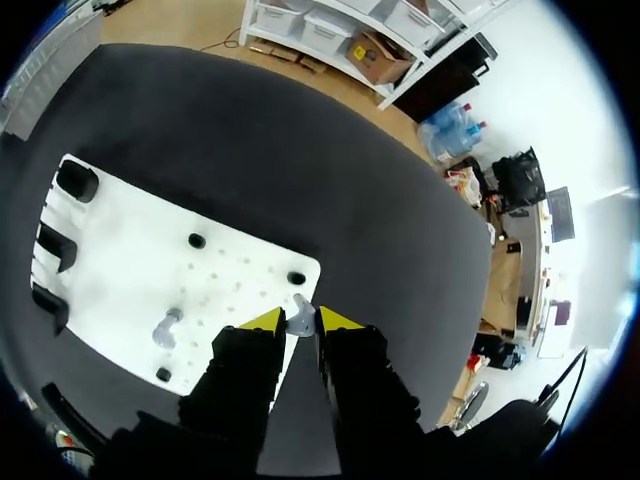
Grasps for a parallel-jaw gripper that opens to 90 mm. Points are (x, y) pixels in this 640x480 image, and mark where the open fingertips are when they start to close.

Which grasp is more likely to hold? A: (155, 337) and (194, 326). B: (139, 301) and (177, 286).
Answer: A

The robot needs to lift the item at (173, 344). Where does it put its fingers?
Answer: [[149, 320], [194, 328]]

